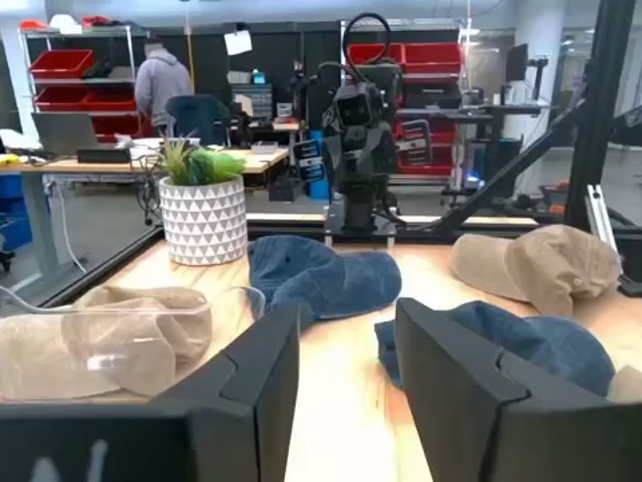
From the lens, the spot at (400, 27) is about 4.32 m away.
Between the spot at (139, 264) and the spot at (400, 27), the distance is 4.37 m.
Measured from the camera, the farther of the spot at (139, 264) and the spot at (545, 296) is the spot at (139, 264).
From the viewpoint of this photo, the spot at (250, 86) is 4.38 m away.
